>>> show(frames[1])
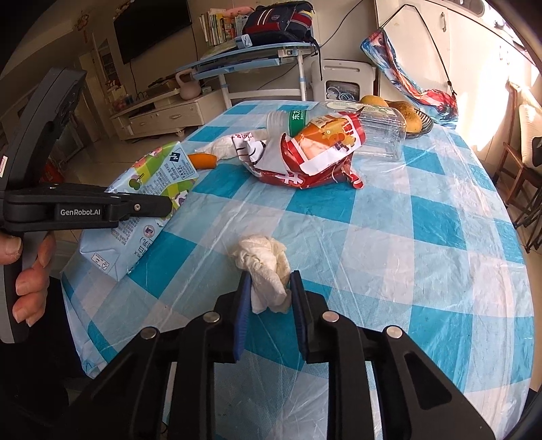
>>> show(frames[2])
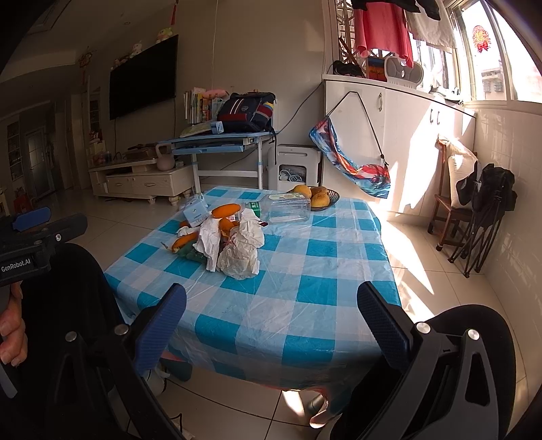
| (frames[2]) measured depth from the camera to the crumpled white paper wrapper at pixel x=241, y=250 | 28.6cm |
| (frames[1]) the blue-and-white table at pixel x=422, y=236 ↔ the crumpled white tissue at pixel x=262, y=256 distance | 12.7cm |
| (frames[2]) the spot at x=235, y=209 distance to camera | 41.0cm |
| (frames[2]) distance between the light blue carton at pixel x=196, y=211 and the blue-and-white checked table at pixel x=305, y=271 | 23.8cm |
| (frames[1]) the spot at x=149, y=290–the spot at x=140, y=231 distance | 4.8cm |
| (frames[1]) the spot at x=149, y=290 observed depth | 13.6cm |
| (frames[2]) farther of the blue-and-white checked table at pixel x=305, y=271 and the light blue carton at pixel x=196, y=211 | The light blue carton |
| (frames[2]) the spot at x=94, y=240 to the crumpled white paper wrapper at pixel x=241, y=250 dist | 159.8cm |
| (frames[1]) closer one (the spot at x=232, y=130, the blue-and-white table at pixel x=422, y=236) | The blue-and-white table at pixel x=422, y=236 |
